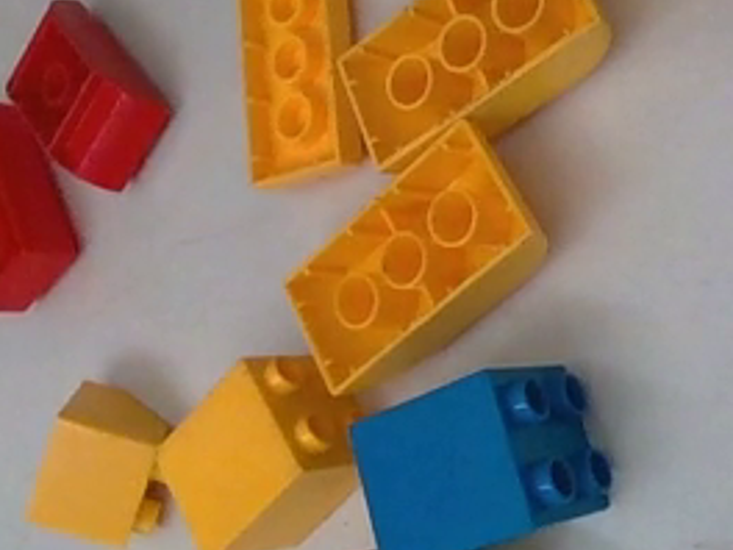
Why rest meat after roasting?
Resting helps the meat hold on to its juices when it is cut.
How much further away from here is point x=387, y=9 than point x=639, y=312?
5 cm
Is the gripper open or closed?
The gripper isn't visible in this photo, so I can't tell.
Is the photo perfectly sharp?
No, it looks a bit soft and low in resolution.
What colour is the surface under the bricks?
Light grey or off-white
